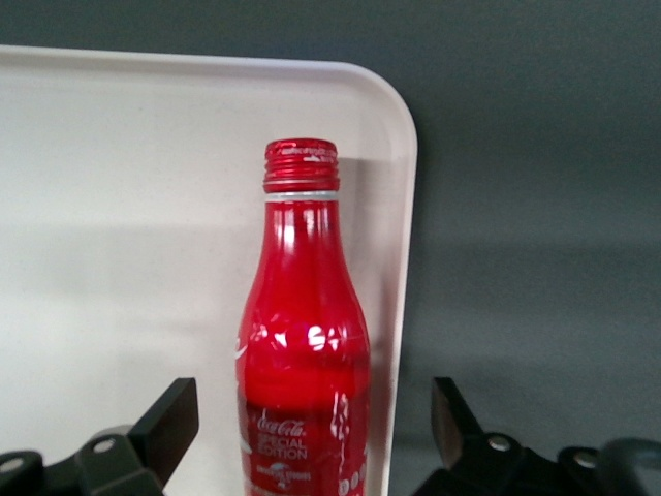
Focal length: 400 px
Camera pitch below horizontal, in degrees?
84°
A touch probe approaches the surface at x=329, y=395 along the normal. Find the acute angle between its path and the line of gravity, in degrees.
23°
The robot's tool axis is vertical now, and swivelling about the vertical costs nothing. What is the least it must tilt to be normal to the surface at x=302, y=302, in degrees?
17°
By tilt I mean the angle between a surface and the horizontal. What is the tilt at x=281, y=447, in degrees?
7°
